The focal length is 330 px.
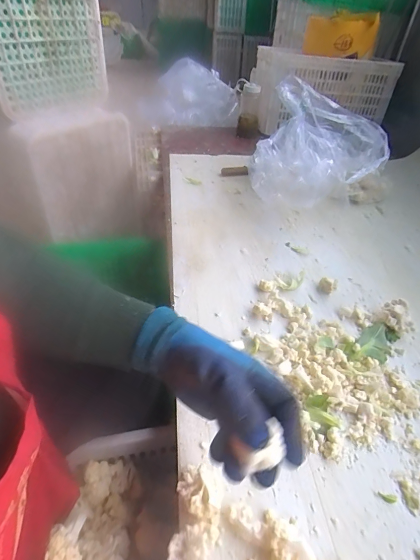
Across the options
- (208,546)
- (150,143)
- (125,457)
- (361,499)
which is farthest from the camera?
(150,143)

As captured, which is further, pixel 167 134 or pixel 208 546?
pixel 167 134

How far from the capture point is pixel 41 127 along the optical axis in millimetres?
927

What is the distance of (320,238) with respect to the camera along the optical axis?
0.87 meters

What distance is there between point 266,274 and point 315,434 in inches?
14.18

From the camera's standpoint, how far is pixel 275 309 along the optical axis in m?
0.65

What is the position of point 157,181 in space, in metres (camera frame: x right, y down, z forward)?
(-0.181, -0.338, 1.135)

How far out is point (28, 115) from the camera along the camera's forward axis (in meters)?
0.90

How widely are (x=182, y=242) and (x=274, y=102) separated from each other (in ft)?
2.67

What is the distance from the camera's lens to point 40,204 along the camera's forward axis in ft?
3.34

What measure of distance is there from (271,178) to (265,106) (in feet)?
1.69

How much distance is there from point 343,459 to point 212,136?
128.3 centimetres

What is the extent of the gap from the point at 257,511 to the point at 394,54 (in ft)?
6.35

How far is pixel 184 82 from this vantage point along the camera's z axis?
1529 millimetres

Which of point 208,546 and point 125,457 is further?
point 125,457

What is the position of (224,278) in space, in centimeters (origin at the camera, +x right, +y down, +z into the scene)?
(3.2, -0.4, 72.6)

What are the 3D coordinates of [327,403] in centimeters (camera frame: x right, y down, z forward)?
(17.3, 18.2, 48.7)

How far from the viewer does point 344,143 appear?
0.96 meters

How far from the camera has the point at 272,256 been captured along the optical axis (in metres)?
0.79

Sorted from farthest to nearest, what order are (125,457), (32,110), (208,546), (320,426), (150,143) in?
(150,143), (32,110), (125,457), (320,426), (208,546)

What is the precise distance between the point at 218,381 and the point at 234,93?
1.52 metres

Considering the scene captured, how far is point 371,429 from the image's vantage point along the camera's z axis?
1.534ft
